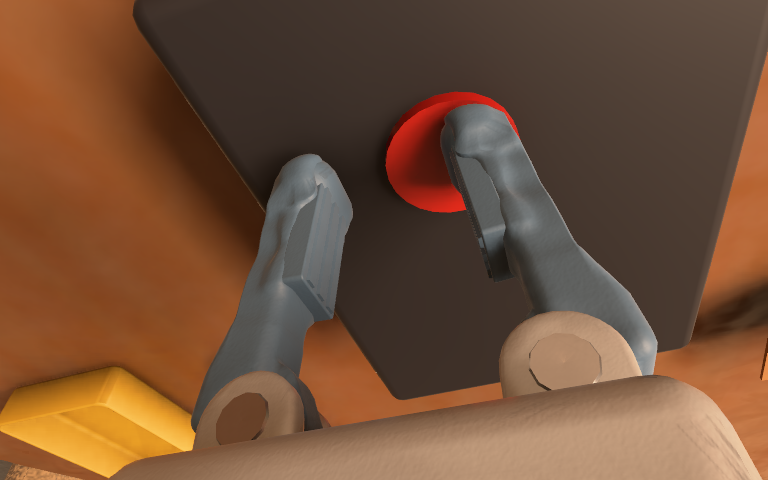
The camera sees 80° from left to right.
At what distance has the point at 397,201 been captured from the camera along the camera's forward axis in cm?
13.7

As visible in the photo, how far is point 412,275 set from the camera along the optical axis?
0.161m

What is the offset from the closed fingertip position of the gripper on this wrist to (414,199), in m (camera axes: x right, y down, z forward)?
(0.006, 0.007, 0.010)

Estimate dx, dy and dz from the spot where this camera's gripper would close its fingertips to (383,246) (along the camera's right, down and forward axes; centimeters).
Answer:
(-0.3, 2.1, 2.9)

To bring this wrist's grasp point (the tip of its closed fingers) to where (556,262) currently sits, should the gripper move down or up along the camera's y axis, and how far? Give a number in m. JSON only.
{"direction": "down", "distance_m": 0.023}

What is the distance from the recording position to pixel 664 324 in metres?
0.189

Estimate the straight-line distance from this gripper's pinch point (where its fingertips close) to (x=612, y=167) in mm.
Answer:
63

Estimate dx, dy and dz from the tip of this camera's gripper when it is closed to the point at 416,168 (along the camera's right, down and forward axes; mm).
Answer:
(6, 0, 2)

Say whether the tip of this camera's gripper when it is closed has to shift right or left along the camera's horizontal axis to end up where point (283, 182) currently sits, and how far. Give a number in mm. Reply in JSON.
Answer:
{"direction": "left", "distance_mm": 27}

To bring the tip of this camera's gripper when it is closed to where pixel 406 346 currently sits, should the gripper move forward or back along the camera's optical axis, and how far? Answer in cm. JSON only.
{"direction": "forward", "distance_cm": 7.2}

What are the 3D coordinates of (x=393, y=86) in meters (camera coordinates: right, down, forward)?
(0.002, -0.037, 0.111)

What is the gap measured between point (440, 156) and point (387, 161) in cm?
1.4

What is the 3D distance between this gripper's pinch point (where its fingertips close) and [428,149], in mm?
10

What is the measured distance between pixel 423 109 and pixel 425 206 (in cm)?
3.1

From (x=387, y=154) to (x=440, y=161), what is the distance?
1.4 cm

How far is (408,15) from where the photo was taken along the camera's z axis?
0.328ft

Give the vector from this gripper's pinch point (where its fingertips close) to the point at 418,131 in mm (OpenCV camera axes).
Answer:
(6, -8, -6)

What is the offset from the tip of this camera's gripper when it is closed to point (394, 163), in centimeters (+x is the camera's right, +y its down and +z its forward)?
(0.0, -0.2, 0.1)

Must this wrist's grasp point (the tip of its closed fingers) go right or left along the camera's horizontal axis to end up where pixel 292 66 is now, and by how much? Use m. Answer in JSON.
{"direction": "left", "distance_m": 0.024}

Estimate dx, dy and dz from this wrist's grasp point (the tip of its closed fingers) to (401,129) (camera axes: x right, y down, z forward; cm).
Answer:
(0.2, -0.9, -0.6)
